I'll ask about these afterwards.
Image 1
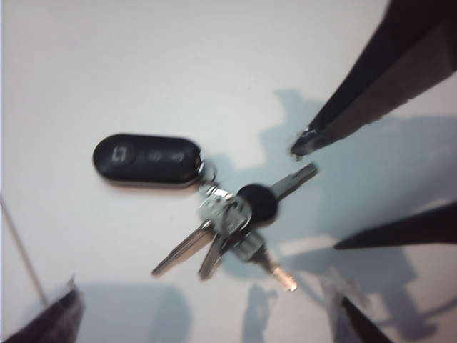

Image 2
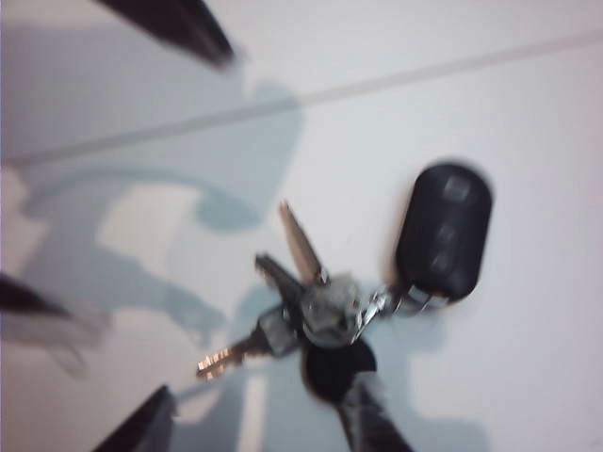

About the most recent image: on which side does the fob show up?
Right
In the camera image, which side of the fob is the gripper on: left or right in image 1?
Right
